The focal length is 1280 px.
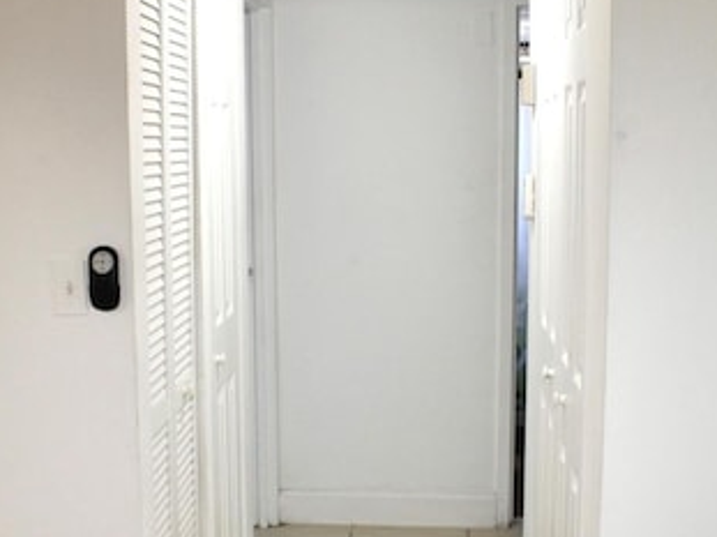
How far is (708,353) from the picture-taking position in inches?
88.1

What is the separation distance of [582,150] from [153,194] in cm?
91

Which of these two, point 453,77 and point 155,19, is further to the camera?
point 453,77

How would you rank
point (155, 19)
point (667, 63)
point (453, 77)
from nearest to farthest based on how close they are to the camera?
point (667, 63), point (155, 19), point (453, 77)

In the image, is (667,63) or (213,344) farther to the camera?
(213,344)

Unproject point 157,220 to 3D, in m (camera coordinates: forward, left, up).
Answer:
(2.79, 0.44, 0.10)

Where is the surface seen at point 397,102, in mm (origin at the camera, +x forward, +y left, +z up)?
(4608, -139, 589)

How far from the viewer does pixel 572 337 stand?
2.67 m

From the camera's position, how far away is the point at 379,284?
469cm

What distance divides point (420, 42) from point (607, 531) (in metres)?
2.64

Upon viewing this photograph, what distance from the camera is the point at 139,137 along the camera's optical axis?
2.58 metres

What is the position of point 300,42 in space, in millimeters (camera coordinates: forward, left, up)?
(4598, 205, 799)

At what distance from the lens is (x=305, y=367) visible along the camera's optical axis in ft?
15.6

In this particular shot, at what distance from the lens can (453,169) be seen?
4.63m

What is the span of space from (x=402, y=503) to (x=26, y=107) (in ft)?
8.79

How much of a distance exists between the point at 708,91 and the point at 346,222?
2571 millimetres

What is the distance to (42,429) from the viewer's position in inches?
102

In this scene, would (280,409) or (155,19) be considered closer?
(155,19)

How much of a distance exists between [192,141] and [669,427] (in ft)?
4.77

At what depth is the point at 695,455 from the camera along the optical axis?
2.26 meters

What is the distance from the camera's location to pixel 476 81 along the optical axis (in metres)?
4.58

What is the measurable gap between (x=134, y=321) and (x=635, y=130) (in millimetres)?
1034

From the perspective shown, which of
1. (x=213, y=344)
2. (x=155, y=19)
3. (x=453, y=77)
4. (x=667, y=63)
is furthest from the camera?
(x=453, y=77)
